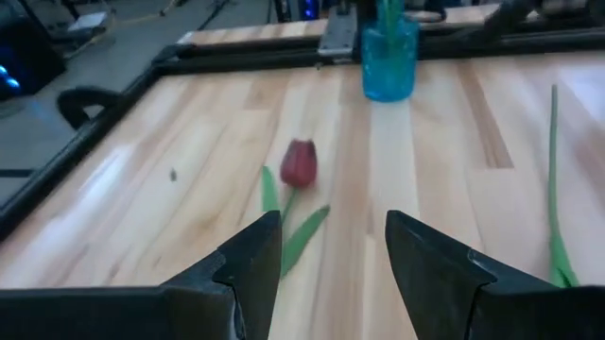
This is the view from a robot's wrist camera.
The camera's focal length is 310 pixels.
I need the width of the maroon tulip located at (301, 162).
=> 3.2 cm
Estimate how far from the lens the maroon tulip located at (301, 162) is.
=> 27.7 cm
